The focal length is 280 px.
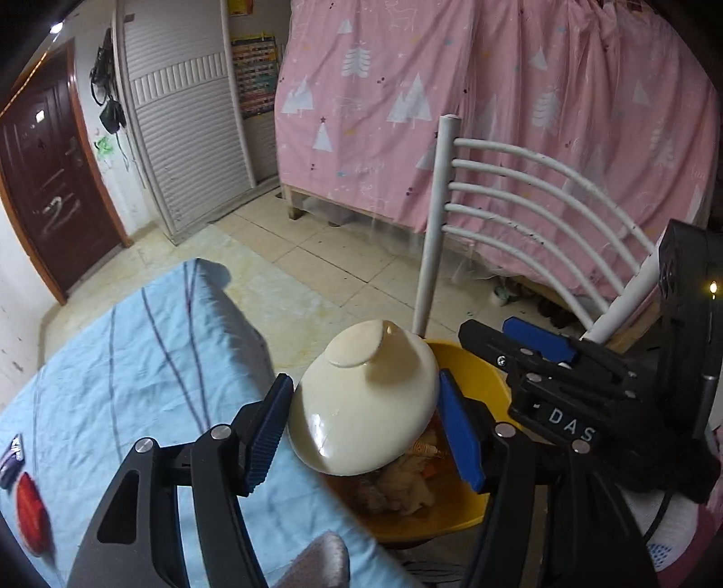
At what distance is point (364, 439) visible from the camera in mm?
93

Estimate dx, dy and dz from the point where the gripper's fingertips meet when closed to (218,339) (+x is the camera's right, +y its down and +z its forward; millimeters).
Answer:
(-108, -11, 56)

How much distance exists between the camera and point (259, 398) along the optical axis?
159 mm

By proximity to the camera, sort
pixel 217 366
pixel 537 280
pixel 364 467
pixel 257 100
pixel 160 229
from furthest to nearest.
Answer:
pixel 160 229 > pixel 257 100 > pixel 537 280 > pixel 217 366 > pixel 364 467

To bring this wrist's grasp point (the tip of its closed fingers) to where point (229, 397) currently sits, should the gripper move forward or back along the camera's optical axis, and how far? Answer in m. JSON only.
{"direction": "forward", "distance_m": 0.025}

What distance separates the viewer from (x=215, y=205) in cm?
173.0

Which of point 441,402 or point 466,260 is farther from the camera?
point 466,260

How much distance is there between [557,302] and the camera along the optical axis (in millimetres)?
920

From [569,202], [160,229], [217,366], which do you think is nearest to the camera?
[217,366]

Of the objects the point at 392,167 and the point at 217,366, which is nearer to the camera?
the point at 217,366

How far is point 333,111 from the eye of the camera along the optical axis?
41.27 inches

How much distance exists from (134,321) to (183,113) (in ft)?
5.90

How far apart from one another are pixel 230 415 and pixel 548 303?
1354mm

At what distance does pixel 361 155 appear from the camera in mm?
1116

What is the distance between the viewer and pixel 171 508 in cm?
4.8

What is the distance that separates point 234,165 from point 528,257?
201.7 centimetres

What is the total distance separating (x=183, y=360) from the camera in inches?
6.80

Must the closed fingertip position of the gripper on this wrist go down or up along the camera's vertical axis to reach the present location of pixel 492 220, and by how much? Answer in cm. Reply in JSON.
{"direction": "up", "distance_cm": 16.3}

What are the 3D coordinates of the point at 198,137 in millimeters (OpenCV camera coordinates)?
(-1079, -1117, 1328)

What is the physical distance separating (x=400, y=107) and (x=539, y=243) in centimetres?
93.9

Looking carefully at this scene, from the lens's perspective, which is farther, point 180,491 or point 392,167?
point 392,167

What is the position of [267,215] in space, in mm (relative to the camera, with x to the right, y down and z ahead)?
(-662, -646, 1769)

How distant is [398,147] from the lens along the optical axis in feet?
3.29

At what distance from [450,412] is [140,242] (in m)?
2.56

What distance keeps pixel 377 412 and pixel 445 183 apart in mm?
373

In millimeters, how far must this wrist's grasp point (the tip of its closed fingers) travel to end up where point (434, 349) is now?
205

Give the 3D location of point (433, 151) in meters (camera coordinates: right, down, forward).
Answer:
(0.266, -0.601, 0.920)
